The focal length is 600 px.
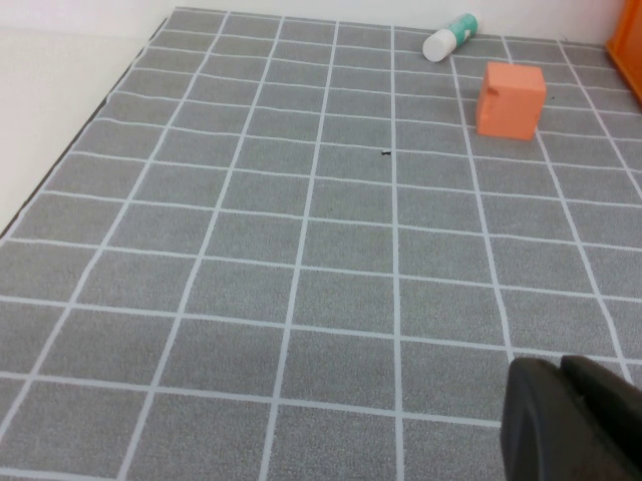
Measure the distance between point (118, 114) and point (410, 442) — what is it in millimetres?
303

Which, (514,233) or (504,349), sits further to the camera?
(514,233)

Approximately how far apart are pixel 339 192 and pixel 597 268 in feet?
0.481

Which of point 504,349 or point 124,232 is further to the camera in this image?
point 124,232

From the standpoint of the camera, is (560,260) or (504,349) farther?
(560,260)

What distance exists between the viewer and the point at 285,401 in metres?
0.246

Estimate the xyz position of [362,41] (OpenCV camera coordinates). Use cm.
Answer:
(3.6, -17.9, 53.5)

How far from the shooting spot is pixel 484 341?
27.5cm

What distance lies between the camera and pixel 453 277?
0.307 metres

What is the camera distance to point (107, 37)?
577 mm

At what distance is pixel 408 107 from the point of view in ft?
1.462

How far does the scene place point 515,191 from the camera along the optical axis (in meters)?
0.367

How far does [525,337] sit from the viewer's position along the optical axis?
278 millimetres

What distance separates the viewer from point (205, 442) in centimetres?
23.1

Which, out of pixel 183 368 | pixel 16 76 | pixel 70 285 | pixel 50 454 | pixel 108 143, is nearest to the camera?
pixel 50 454

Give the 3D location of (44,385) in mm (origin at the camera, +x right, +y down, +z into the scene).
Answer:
(-113, 58, 247)

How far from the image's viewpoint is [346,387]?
25.3 cm

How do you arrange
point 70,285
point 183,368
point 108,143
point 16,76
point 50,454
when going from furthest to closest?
1. point 16,76
2. point 108,143
3. point 70,285
4. point 183,368
5. point 50,454

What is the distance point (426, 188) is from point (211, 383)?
7.23 inches

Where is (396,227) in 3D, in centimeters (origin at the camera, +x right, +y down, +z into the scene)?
(4.2, -0.8, 33.6)

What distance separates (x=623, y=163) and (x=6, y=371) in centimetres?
37.3

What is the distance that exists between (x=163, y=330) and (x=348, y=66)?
11.97 inches

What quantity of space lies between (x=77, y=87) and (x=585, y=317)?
415 millimetres
